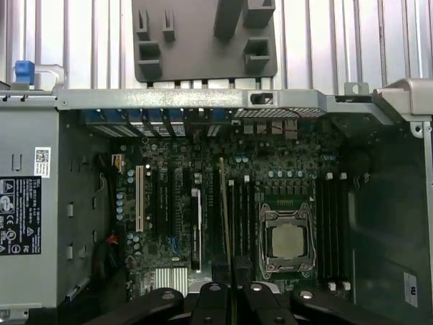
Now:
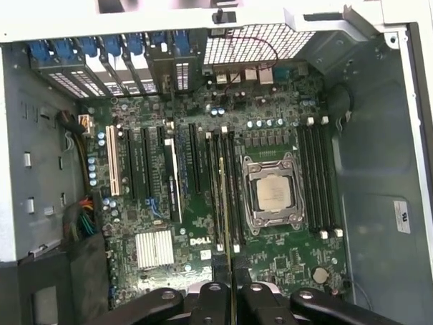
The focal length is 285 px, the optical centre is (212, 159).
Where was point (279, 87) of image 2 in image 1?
[302, 139]
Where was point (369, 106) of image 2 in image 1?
[388, 176]
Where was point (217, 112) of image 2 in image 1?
[242, 160]
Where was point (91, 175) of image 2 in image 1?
[118, 209]
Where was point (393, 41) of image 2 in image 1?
[418, 130]
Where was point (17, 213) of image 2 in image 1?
[60, 263]
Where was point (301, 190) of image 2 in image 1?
[314, 240]
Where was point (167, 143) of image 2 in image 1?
[194, 194]
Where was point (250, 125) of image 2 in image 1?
[271, 175]
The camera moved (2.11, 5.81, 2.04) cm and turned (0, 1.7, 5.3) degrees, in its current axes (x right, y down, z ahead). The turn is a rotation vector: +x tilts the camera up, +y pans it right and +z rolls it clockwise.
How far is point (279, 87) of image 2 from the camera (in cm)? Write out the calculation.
Match in image 1: (302, 139)
Lens distortion: small
Without the rotation = (302, 139) rotated by (0, -1.7, -5.3) degrees = (291, 131)
Shift in y = 131 - 87 = 44 px
Pixels from centre = 131 - 159 = -28 px
Depth = (focal length * move down - pixels from centre * move ahead) / shift = (285 * 5.81 - (-28) * 2.04) / 44 = (1655.85 - (-57.12)) / 44 = 1712.97 / 44 = 38.9 cm
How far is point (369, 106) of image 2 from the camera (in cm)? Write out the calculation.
Match in image 1: (388, 176)
Lens distortion: small
Without the rotation = (388, 176) rotated by (0, -1.7, -5.3) degrees = (377, 160)
Shift in y = 160 - 106 = 54 px
Pixels from centre = 160 - 159 = 1 px
Depth = (focal length * move down - pixels from centre * move ahead) / shift = (285 * 5.81 - 1 * 2.04) / 54 = (1655.85 - 2.04) / 54 = 1653.81 / 54 = 30.6 cm
